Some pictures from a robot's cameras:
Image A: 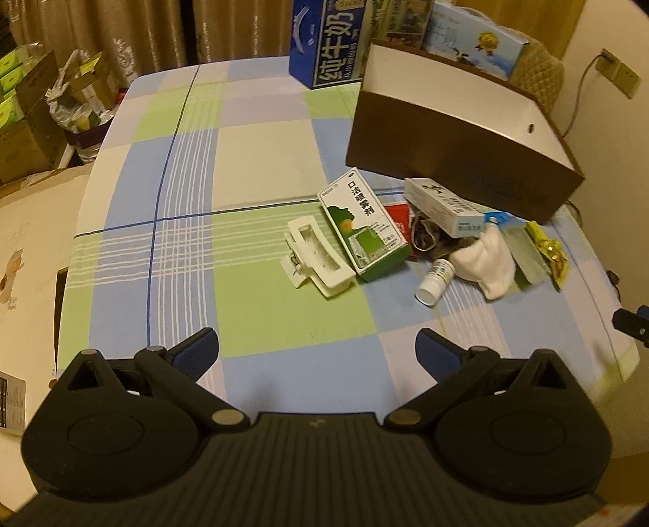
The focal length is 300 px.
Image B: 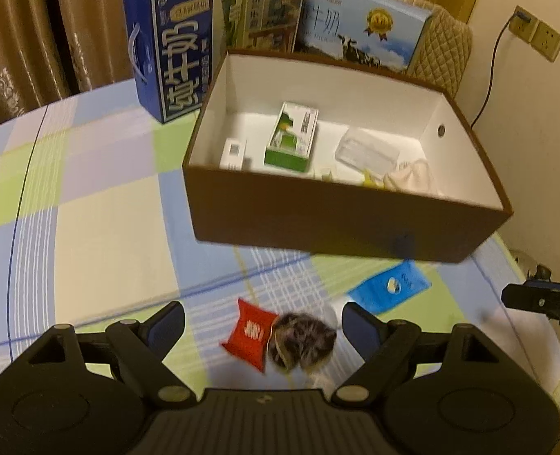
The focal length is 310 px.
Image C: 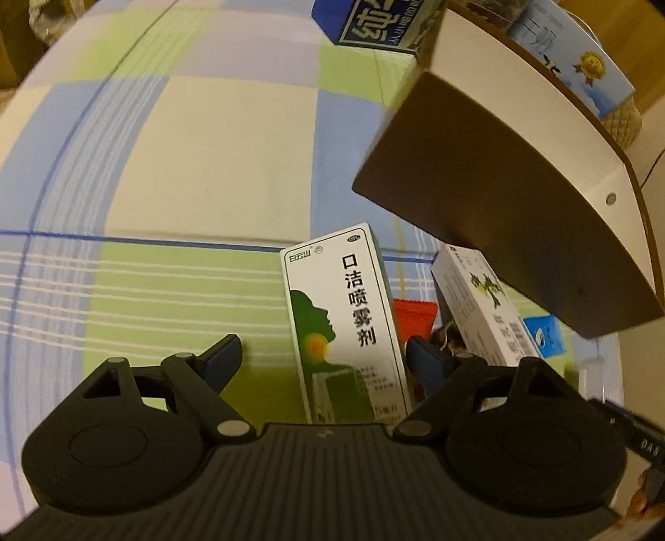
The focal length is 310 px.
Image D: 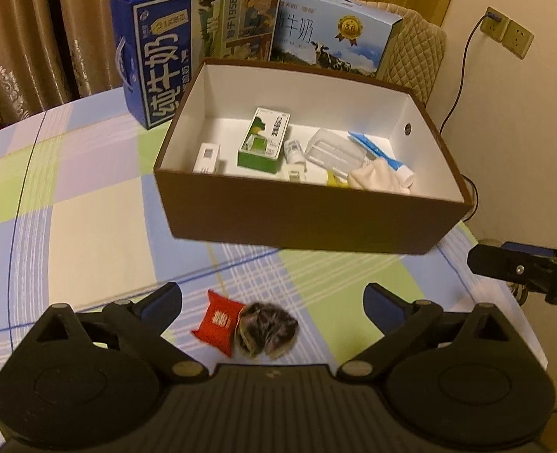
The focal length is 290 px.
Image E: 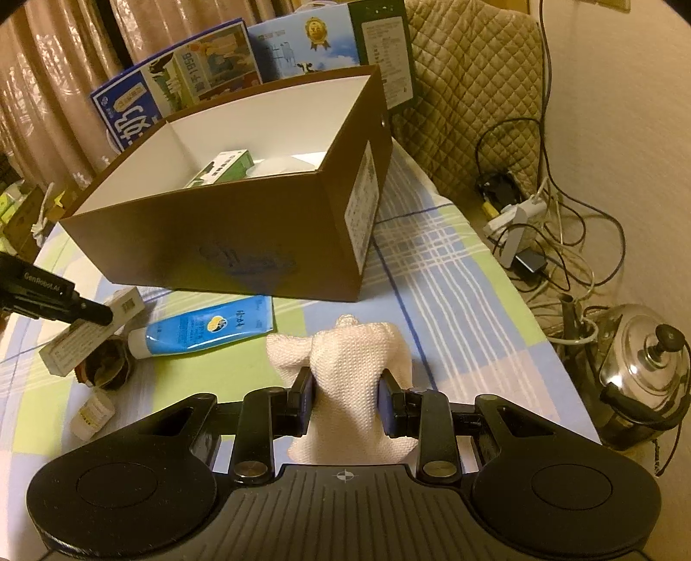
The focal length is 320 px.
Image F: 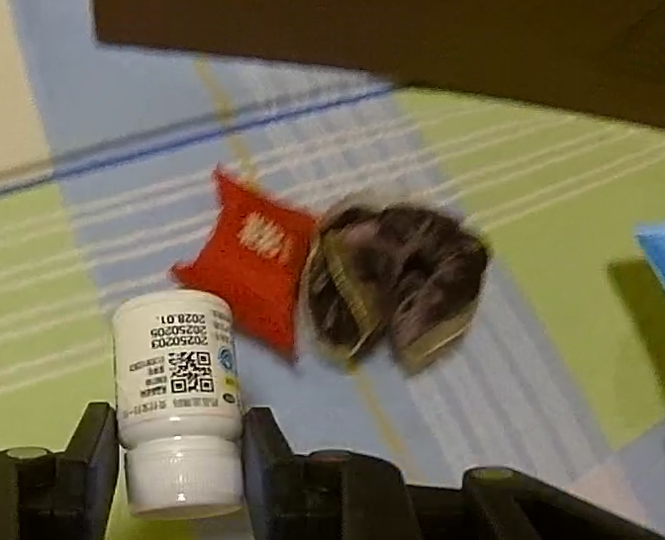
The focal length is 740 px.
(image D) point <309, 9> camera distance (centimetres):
43
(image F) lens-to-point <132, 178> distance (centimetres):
26
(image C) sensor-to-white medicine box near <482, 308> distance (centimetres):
17
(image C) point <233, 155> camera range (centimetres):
22
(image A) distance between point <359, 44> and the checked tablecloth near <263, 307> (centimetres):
50
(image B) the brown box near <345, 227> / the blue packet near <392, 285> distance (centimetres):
10
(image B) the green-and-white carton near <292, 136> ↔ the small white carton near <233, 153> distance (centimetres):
9
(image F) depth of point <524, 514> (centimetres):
9
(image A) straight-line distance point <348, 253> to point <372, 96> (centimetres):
18
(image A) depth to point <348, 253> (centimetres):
30
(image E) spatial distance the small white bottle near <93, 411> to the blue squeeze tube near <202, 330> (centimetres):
13
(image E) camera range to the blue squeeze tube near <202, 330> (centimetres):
26
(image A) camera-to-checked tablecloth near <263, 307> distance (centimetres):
28
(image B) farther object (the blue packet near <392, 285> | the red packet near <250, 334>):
blue packet
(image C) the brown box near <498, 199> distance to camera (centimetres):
18
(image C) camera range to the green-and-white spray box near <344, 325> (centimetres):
16
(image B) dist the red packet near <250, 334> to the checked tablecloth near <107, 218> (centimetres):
22
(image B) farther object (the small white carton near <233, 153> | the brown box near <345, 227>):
small white carton
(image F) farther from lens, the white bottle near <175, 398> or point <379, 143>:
point <379, 143>
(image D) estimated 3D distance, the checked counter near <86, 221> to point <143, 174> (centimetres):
11
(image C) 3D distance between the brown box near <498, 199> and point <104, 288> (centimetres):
26
